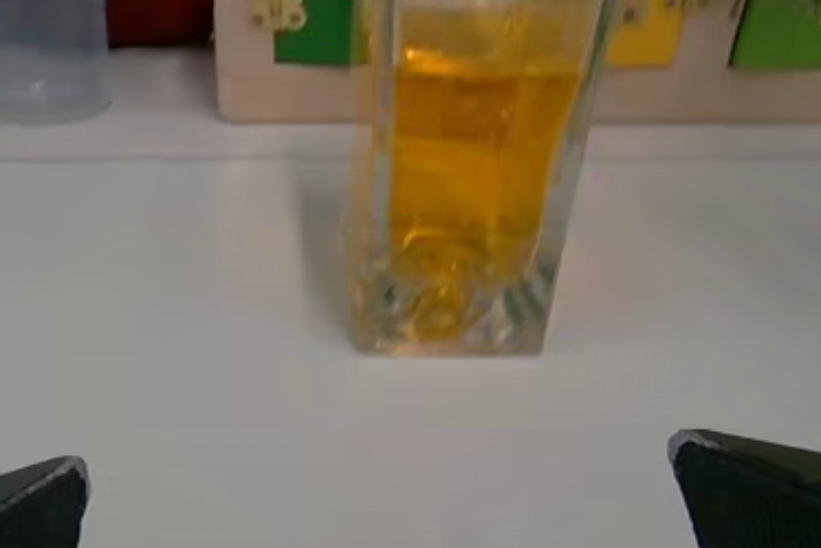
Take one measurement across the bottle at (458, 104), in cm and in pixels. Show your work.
Actual size: about 5.5 cm
Opposite edges: (364, 89), (588, 125)
Apparent size = sqrt((588 - 364)^2 + (125 - 89)^2) = 227 px
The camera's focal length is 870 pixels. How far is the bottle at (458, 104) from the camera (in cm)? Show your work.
Distance from the camera = focal length * actual size / apparent size = 870 * 5.5 / 227 = 21.1 cm
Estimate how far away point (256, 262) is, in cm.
28.4
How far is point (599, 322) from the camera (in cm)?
25.6
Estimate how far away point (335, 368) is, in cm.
23.3
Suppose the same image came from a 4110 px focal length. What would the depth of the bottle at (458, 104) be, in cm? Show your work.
Distance from the camera = focal length * actual size / apparent size = 4110 * 5.5 / 227 = 99.6 cm
